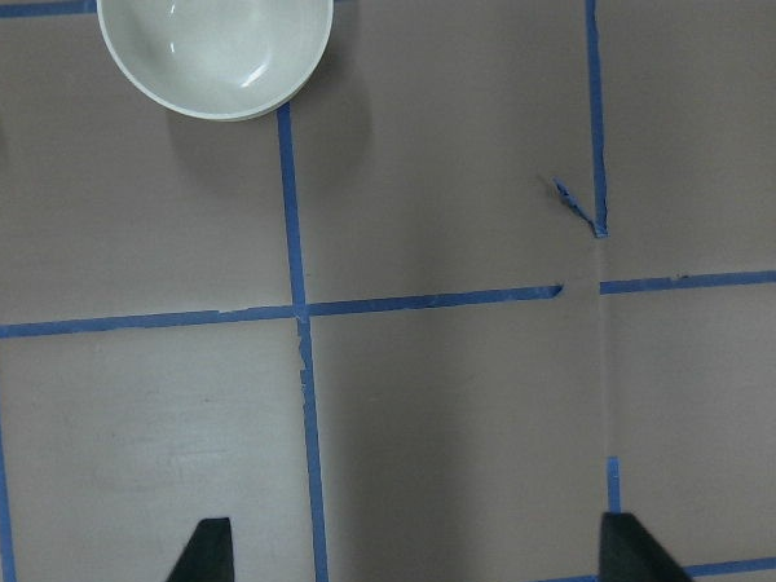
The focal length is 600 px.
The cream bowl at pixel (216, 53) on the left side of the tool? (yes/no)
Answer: yes
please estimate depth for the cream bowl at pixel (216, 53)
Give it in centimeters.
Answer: ~44 cm
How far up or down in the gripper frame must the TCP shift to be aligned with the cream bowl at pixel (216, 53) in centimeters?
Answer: 21 cm up
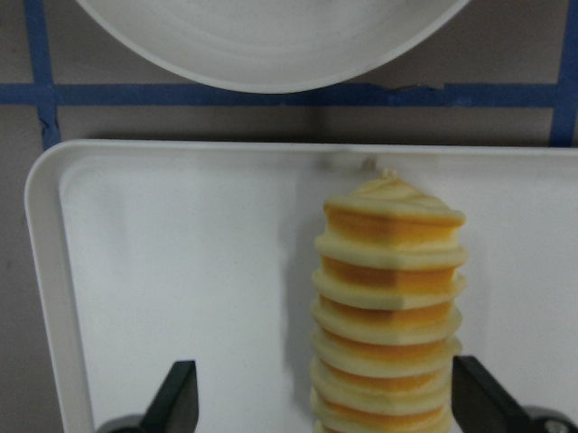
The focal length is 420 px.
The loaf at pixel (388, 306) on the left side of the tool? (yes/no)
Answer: no
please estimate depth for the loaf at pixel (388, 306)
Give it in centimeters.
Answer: ~16 cm
